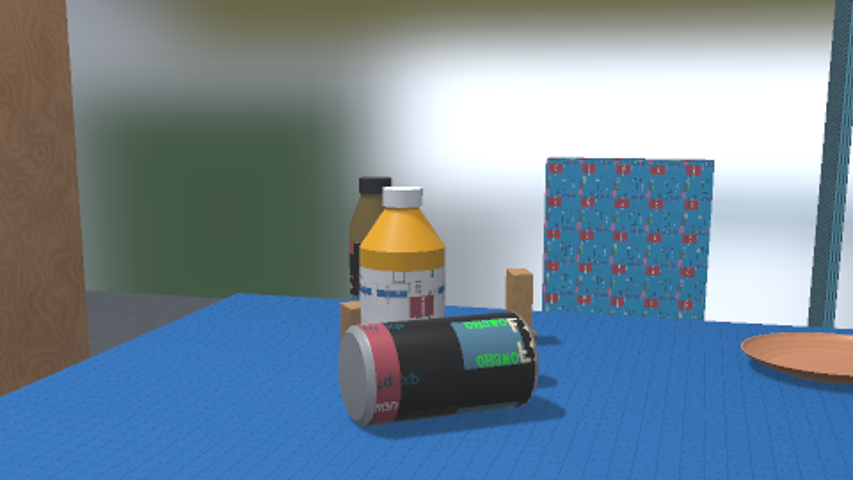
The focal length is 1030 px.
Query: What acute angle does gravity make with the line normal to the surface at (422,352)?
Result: 55°
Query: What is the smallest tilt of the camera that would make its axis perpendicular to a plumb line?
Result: 8°
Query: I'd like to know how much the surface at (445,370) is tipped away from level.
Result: 78°
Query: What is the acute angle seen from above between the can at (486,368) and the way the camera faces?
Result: 67°
